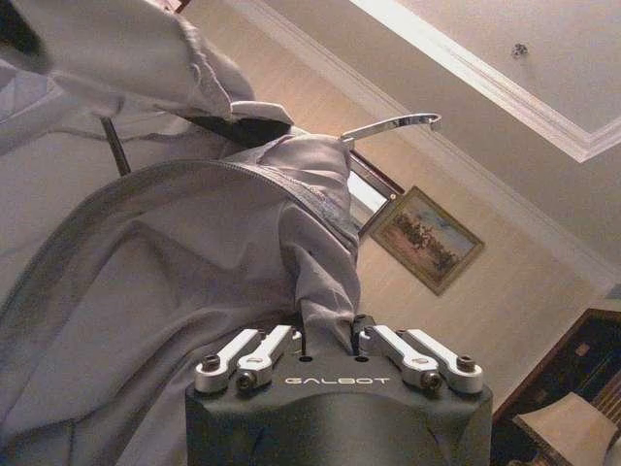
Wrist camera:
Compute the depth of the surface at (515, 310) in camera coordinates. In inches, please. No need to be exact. approximately 129 inches
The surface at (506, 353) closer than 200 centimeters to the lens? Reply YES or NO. NO
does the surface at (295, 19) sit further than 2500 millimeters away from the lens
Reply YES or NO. YES
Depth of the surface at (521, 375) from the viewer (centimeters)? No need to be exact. approximately 321 centimeters
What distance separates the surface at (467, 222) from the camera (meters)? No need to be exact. approximately 3.43 meters
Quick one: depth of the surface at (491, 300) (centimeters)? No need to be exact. approximately 332 centimeters
